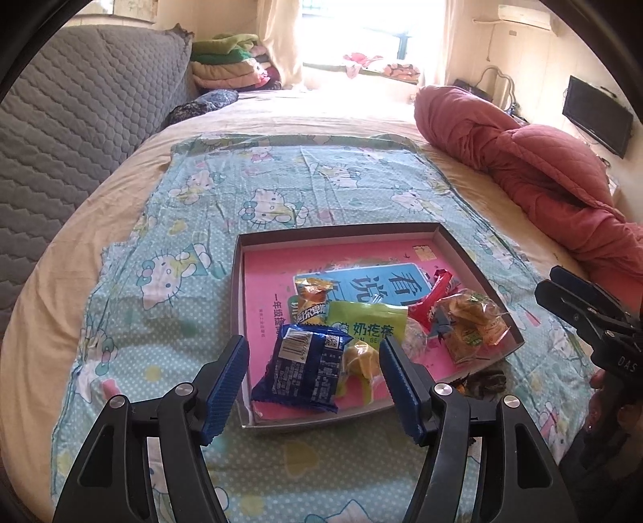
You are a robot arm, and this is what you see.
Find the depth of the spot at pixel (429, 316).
around 23.7 centimetres
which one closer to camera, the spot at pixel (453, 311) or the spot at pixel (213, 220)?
the spot at pixel (453, 311)
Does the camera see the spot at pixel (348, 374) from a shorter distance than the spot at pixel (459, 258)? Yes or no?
yes
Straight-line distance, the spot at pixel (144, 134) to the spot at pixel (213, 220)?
around 72.7 centimetres
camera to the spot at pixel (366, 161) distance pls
around 54.3 centimetres
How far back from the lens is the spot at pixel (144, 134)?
around 65.1 centimetres
